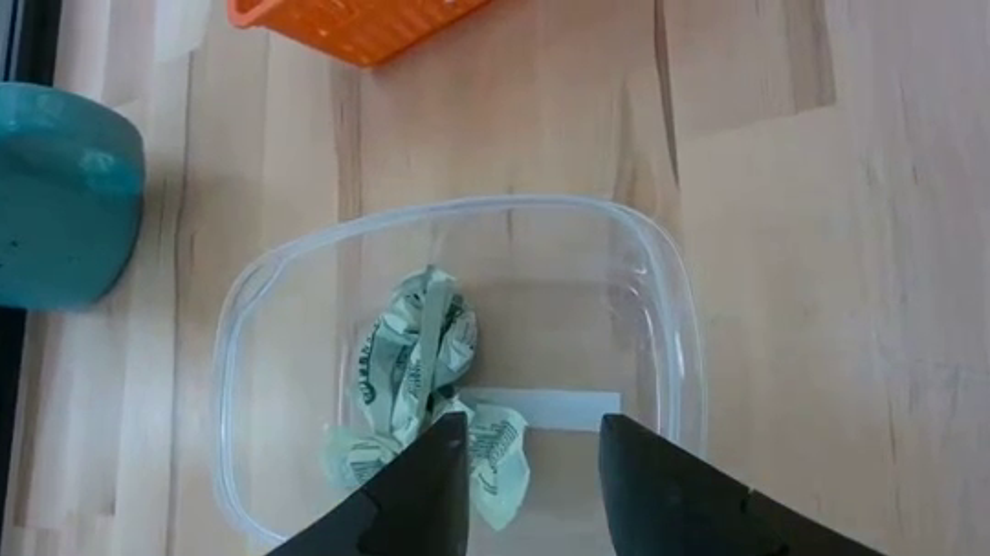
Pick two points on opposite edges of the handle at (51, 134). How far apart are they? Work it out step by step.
Physical size ≈ 3.5 cm
Endpoints: (39, 172), (65, 92)
Size in pixels = √((65 - 39)² + (172 - 92)²) = 84 px
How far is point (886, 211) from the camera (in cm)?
15.4
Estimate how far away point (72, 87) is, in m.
0.351
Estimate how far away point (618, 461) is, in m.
0.093
